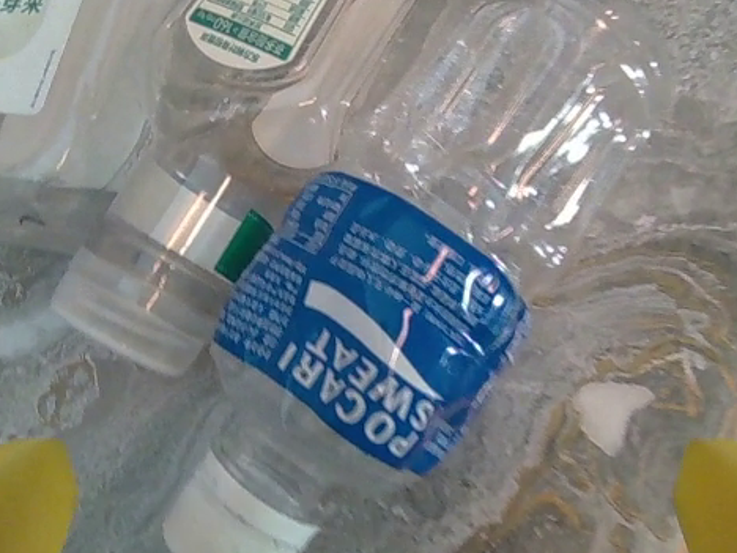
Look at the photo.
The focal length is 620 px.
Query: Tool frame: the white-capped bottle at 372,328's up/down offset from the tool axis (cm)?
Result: 0.4 cm up
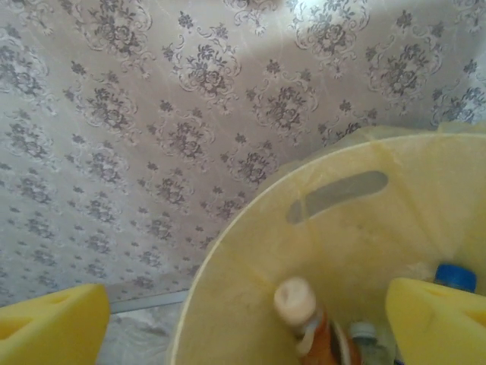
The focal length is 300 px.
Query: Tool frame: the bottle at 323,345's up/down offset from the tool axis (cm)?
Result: 16.8 cm down
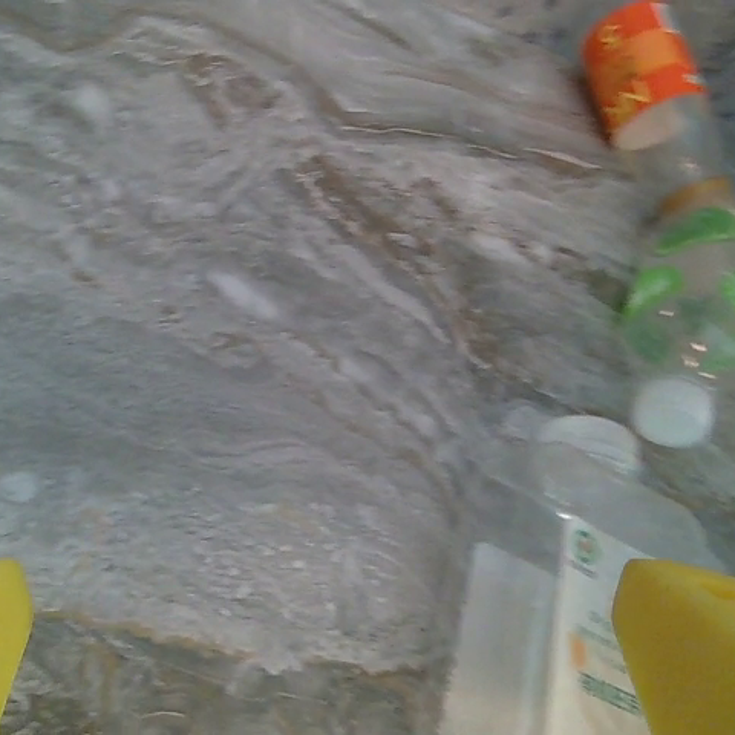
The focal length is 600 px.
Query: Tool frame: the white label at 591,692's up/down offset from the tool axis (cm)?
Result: 10.0 cm down
